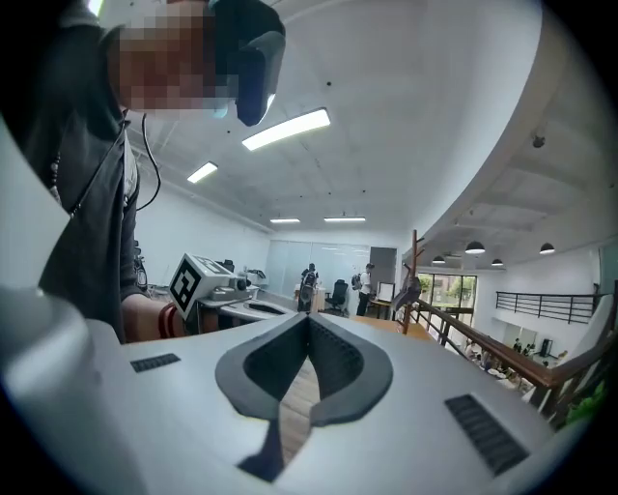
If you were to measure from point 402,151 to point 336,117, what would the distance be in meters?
1.361

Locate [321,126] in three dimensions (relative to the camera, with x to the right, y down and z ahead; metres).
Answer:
(0.114, -1.162, 1.218)

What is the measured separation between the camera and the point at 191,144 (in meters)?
2.218

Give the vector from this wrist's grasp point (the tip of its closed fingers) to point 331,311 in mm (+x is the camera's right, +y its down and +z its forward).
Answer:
(672, 1996, 4025)

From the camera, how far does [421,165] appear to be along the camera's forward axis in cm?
233.5

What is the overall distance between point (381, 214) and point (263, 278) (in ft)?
16.006

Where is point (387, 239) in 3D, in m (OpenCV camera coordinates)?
(2.460, -0.136, 4.283)

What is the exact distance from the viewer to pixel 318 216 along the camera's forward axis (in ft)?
17.663

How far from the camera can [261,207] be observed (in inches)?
213.68

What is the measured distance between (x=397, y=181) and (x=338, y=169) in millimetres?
1452

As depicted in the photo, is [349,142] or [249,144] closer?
[249,144]

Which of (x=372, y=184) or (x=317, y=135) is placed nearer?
(x=317, y=135)

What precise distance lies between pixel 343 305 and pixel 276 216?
4.091 m

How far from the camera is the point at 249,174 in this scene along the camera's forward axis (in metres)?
3.478

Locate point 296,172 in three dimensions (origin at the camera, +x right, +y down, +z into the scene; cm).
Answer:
(-30.4, -171.6, 332.2)

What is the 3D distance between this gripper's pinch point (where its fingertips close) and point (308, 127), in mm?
1676

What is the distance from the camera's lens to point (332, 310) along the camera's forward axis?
4.198 meters

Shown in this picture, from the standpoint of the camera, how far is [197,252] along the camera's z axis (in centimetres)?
368.6

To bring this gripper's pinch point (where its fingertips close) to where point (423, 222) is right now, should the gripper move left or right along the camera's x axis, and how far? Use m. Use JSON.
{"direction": "right", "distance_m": 2.163}

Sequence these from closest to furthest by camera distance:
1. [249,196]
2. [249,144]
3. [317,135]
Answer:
[249,144], [317,135], [249,196]

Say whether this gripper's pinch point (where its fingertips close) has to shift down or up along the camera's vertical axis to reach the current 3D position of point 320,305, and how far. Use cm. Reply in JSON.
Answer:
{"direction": "down", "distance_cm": 175.1}

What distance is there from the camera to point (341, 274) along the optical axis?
459.7cm

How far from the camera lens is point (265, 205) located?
528.0 cm

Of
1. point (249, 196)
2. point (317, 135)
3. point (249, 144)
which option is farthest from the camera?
point (249, 196)

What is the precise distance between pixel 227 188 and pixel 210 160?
4.405ft

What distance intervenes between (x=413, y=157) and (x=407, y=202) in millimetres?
1820

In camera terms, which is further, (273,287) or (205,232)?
(273,287)
